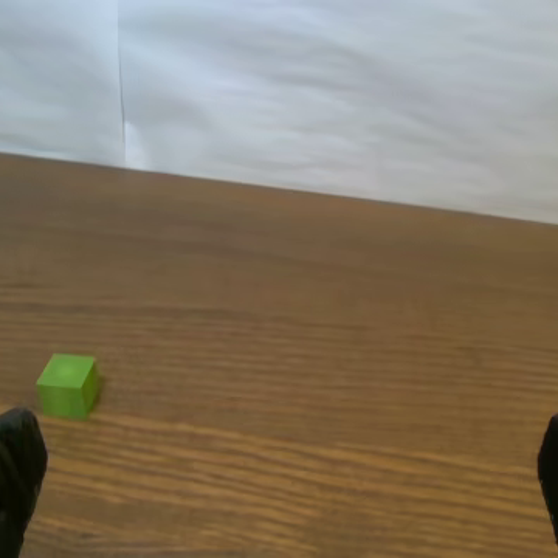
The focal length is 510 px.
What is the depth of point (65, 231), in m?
0.49
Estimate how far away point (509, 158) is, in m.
0.60
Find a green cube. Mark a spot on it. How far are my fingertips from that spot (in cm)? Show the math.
Where the fingertips would meet: pixel (290, 440), depth ≈ 9.9 cm
Green cube: pixel (68, 385), depth ≈ 29.9 cm
Forward = object depth - fingertip depth = 29.9 - 9.9 = 20.0 cm
Right of the fingertips ≈ -13.0 cm
Down from the fingertips ≈ 2.9 cm
Distance = √(forward² + right² + down²) = √(20.0² + (-13.0)² + 2.9²) = 24.0 cm
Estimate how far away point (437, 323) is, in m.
0.43
